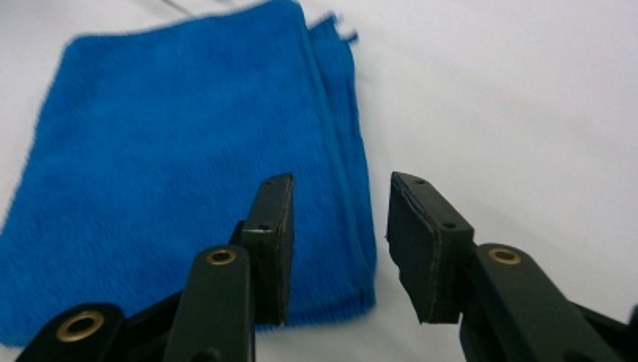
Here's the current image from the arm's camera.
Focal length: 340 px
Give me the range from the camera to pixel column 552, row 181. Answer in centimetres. 14.9
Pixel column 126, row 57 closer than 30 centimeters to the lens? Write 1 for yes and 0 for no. 1
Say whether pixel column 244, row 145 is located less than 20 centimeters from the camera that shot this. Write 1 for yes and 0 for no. 1
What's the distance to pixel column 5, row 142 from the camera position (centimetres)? 18.1
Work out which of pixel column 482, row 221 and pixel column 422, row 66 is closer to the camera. pixel column 482, row 221
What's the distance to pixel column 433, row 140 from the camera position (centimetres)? 16.3
